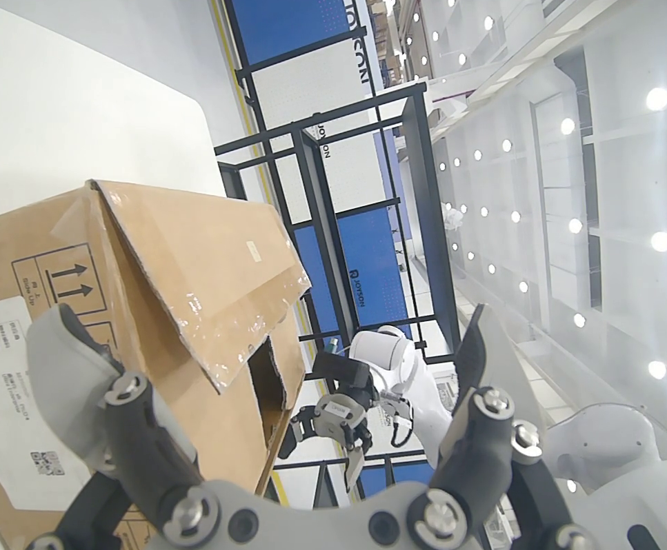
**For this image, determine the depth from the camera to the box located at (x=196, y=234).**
0.21 metres

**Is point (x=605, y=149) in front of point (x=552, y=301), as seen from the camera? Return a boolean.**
true

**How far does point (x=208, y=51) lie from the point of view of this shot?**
2.40 metres

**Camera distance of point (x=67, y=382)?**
0.07 metres

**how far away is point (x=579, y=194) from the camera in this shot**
4.48 metres

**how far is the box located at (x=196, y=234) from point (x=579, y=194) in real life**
5.53 metres

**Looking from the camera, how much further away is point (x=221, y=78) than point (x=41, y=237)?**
2.41 metres

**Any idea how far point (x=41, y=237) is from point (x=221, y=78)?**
2.94 metres

